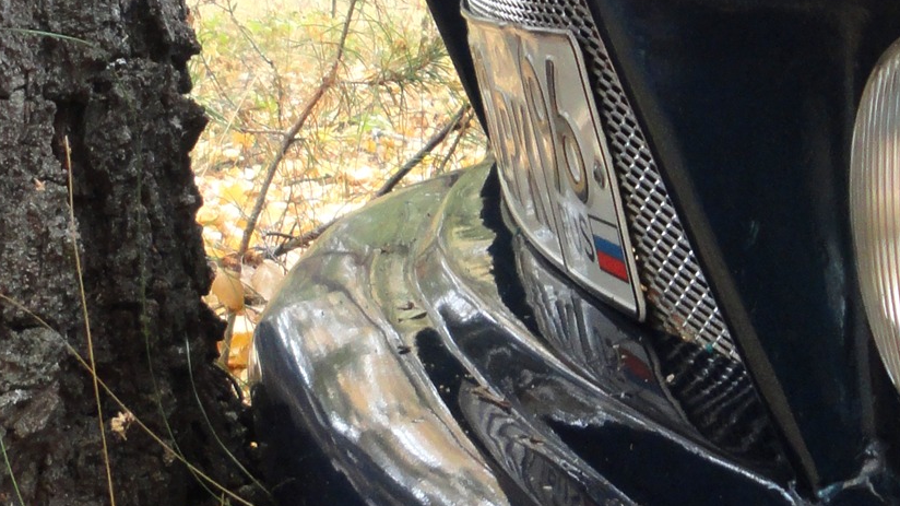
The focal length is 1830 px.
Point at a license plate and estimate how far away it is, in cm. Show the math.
Position in the image: (554, 155)
Edge pixels: (495, 18), (635, 317)
Size in pixels = sqrt((635 - 495)**2 + (317 - 18)**2) = 330 px
Physical size ~ 12.4 cm
Depth = focal length * physical size / size in pixels = 1830 * 12.4 / 330 = 68.8 cm
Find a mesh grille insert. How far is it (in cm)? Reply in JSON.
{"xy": [556, 1], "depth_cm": 63.8}
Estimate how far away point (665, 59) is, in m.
0.54
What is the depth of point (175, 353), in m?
0.83
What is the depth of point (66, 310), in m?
0.78
